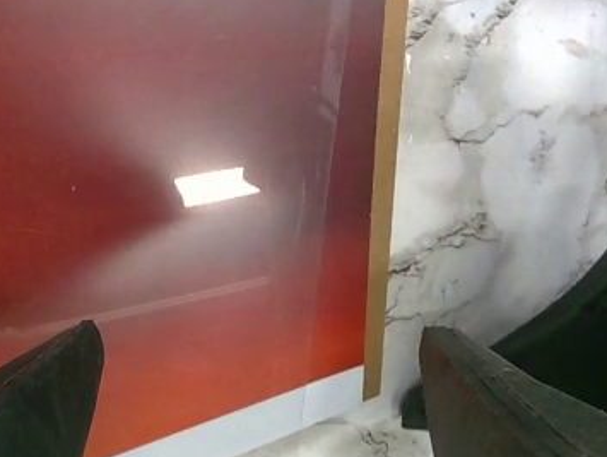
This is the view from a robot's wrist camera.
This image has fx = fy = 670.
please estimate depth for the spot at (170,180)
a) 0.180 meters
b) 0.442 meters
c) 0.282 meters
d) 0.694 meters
a
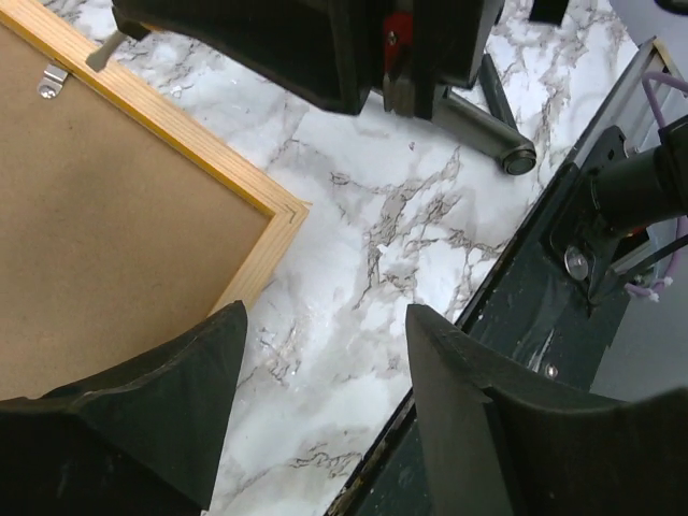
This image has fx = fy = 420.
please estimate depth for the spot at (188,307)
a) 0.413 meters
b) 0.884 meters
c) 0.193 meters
c
